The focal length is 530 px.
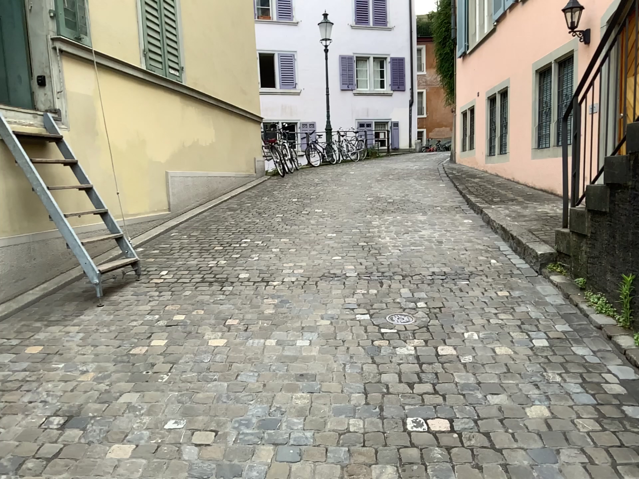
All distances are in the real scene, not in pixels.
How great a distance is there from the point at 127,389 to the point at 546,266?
3291 millimetres

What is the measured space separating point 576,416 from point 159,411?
6.30 feet

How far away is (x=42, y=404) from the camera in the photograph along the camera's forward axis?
2.55 metres

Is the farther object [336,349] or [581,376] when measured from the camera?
[336,349]

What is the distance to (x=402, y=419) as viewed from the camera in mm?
2393

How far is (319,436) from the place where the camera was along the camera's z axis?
2.29 m

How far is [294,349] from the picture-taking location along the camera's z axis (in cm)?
309

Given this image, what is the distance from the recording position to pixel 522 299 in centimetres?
376

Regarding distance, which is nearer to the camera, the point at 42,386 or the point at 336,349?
the point at 42,386

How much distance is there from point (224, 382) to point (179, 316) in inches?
39.4

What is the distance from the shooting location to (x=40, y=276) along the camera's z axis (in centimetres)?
419

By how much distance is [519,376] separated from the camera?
2736mm

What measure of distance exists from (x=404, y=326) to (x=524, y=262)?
177cm

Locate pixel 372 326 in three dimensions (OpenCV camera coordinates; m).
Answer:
(0.37, 0.56, 3.38)

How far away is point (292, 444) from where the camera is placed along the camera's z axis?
2238 millimetres

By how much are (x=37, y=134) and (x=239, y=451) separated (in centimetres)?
333

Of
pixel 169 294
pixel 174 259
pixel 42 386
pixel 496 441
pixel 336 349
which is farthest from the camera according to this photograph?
pixel 174 259

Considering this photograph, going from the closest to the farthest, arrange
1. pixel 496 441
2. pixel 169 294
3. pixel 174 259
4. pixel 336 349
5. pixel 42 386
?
pixel 496 441 → pixel 42 386 → pixel 336 349 → pixel 169 294 → pixel 174 259

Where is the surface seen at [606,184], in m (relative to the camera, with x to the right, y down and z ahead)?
(1.78, -0.34, 3.21)

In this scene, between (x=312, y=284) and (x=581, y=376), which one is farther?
(x=312, y=284)

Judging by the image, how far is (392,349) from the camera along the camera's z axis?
3068 mm

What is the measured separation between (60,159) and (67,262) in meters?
0.84

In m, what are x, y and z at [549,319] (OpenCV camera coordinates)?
(1.52, 0.51, 3.40)
